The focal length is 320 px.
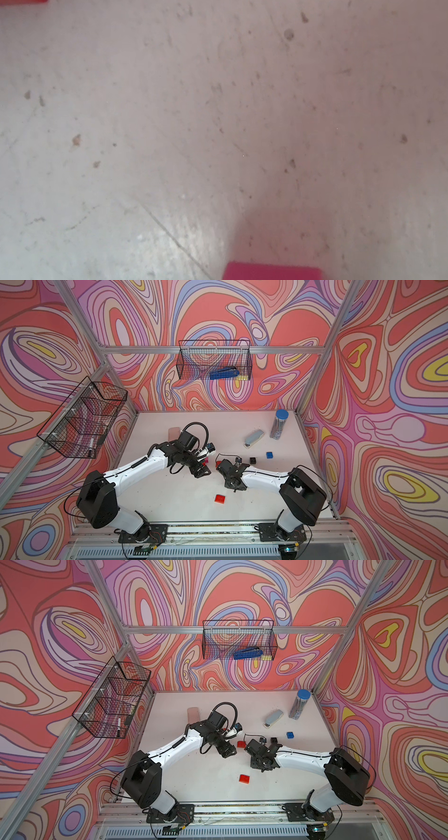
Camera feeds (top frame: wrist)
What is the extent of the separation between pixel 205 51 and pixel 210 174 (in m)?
0.037

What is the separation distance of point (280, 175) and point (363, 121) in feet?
0.102

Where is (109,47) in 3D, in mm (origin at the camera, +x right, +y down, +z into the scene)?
(-35, -28, 106)

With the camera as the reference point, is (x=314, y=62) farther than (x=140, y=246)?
No

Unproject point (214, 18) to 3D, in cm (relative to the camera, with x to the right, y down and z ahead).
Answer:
(-0.2, -3.5, 9.7)

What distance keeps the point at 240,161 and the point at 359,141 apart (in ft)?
0.128

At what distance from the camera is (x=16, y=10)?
11.0cm

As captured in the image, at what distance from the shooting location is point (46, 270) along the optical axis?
0.128 m

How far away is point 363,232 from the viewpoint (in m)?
0.102

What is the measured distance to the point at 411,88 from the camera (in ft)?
0.292

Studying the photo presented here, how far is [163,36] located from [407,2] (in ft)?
0.244

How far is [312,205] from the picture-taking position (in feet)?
0.340

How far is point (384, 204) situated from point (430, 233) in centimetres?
1.8

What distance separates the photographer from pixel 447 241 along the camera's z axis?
0.315ft

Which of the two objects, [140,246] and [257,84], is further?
[140,246]

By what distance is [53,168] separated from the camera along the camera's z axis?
0.390 feet

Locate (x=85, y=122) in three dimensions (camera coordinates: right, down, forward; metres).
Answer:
(-0.044, -0.006, 0.113)

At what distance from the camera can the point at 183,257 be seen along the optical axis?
4.61 inches

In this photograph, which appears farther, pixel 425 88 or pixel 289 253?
pixel 289 253

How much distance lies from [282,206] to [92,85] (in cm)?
7.2

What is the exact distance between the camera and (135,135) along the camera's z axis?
11.0 centimetres
